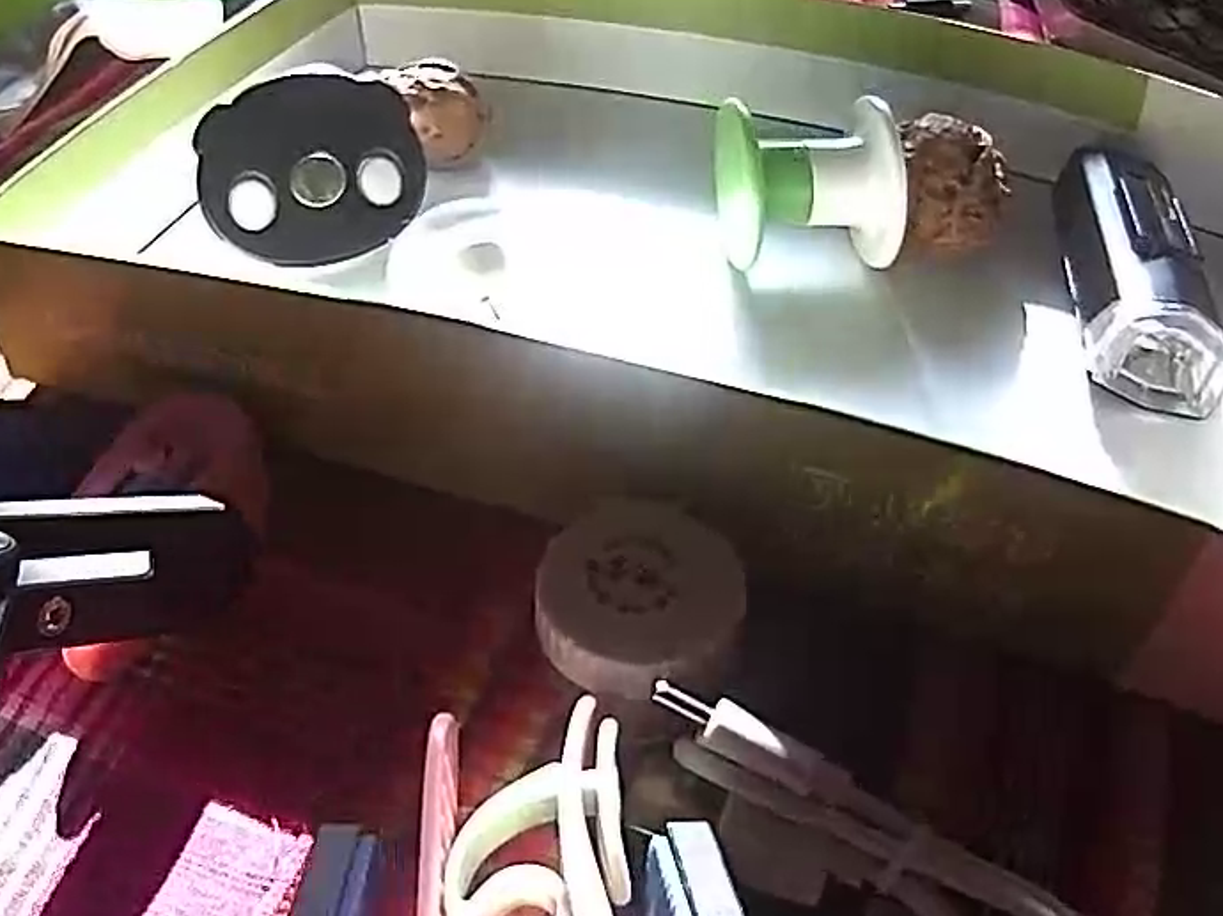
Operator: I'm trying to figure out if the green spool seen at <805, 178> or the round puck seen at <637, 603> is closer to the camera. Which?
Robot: The round puck is in front.
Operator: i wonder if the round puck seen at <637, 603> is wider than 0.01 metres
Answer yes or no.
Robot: Yes.
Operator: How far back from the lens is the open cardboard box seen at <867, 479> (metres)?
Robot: That's 0.128 metres.
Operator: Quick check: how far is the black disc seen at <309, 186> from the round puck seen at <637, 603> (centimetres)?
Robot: Roughly 11.4 centimetres.
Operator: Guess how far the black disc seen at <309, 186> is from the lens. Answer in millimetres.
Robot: Its depth is about 196 millimetres.
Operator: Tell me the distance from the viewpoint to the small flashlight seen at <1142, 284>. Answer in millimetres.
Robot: I'd say 164 millimetres.
